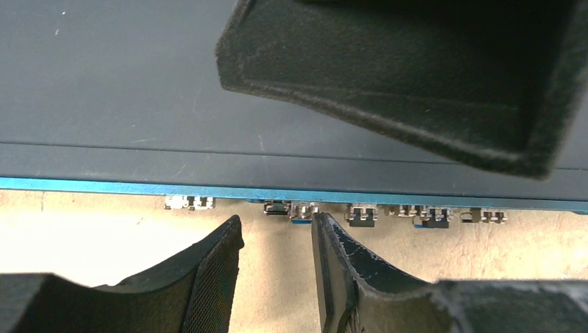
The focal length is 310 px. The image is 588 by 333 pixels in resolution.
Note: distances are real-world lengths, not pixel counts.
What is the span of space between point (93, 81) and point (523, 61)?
173 mm

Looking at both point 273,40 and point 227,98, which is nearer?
point 273,40

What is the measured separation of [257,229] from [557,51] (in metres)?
0.164

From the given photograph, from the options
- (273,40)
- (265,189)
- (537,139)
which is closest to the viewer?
(537,139)

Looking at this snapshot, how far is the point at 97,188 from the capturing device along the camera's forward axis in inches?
5.56

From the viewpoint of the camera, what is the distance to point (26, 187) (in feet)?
0.457

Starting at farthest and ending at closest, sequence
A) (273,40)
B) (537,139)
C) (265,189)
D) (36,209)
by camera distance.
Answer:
1. (36,209)
2. (265,189)
3. (273,40)
4. (537,139)

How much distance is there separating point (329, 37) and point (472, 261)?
18.1 centimetres

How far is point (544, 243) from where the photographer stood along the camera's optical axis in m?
0.189

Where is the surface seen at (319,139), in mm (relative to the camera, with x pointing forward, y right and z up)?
(151, 12, 13)

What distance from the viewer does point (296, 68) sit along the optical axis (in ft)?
0.229

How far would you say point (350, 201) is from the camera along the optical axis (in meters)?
0.147

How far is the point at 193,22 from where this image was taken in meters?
0.160

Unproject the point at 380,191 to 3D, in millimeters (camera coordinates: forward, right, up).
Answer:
(148, 42, -12)

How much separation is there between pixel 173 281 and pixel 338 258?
51 mm

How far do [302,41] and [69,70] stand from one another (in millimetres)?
144

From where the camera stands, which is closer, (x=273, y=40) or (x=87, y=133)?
(x=273, y=40)

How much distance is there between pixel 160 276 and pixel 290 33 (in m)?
0.066

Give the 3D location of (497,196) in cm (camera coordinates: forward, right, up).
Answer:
(14.9, 10.1, -1.5)

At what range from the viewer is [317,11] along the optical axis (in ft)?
0.201

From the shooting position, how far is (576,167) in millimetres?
153

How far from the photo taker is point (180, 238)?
0.178 meters

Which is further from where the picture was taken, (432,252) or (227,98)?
(432,252)
